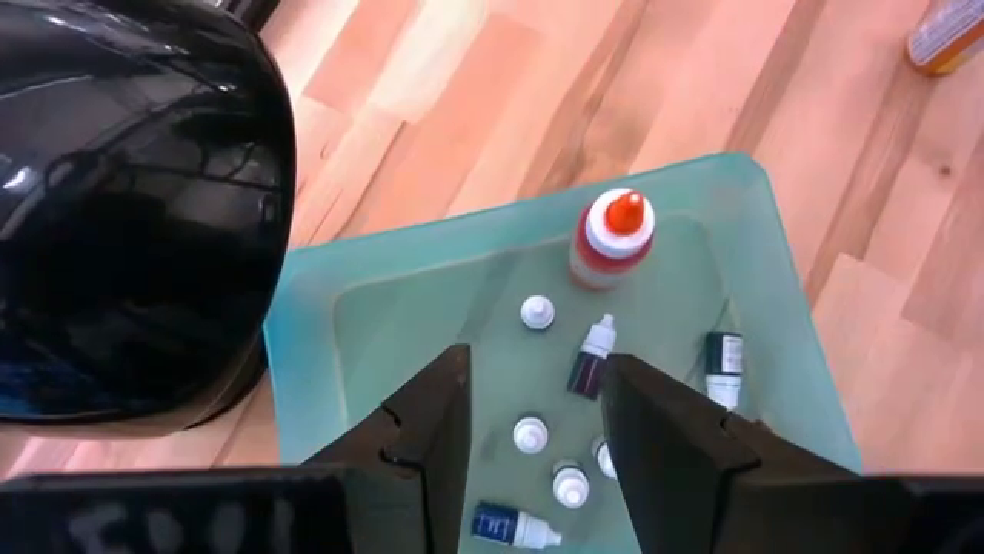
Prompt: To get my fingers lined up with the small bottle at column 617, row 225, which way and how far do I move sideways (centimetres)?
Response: 4 to the right

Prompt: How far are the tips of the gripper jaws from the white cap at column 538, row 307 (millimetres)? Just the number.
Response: 151

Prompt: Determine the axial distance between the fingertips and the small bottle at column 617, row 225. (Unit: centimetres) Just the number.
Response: 10

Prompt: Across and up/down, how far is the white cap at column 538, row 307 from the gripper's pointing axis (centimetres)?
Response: 1 to the right / 5 down

